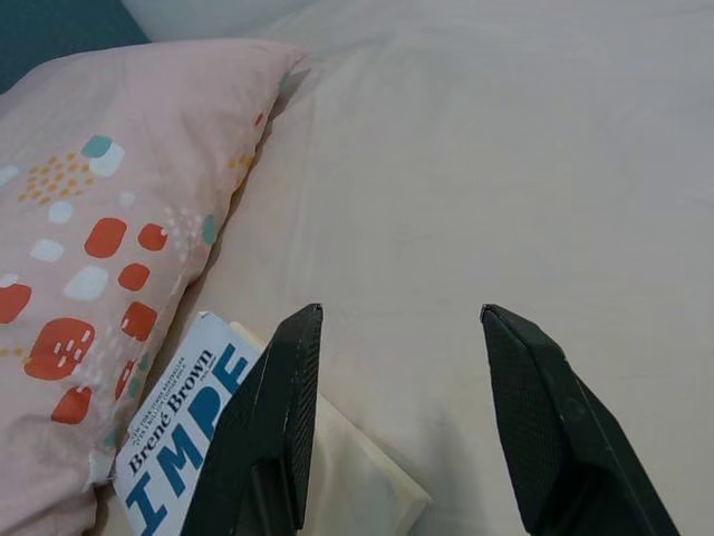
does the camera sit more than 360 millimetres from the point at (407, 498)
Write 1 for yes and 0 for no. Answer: 0
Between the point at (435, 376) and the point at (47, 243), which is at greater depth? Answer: the point at (47, 243)
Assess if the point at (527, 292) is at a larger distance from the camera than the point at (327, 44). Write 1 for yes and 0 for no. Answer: 0
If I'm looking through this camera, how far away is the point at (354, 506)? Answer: 212 millimetres
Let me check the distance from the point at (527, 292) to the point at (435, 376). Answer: 74 millimetres
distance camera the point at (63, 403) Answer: 282 millimetres
